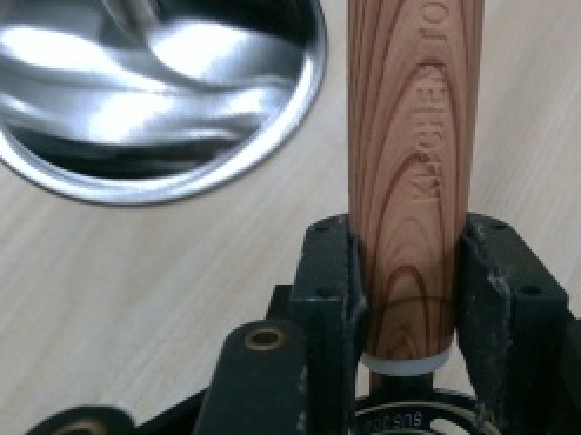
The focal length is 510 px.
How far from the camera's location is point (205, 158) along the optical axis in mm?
202

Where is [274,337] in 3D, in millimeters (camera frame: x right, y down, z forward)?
(-2, 17, 74)

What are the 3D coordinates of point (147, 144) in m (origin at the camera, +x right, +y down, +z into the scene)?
(-0.053, -0.028, 0.204)

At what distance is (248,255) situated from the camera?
19.3 centimetres

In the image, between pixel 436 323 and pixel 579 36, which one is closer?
pixel 436 323

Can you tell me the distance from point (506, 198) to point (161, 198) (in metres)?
0.13

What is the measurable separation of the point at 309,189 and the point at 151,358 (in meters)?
0.08

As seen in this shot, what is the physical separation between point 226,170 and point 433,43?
12.7 cm

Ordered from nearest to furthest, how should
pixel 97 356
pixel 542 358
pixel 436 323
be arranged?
pixel 542 358 < pixel 436 323 < pixel 97 356

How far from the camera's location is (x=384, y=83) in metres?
0.09

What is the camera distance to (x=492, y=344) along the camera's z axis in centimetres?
7.9

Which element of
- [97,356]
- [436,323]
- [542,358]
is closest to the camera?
[542,358]

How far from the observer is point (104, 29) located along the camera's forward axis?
215 millimetres

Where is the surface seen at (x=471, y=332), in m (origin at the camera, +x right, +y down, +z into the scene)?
(0.034, 0.021, 0.091)

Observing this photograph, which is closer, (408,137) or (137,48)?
(408,137)

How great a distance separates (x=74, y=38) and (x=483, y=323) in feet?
0.65

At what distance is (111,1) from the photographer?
0.20 m

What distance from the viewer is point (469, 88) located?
8.7cm

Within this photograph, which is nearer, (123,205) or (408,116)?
(408,116)

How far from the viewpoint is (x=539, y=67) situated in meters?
0.21

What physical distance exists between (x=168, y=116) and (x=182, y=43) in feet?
0.10

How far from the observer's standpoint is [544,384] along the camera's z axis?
74 mm

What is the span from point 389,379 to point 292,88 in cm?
13.9
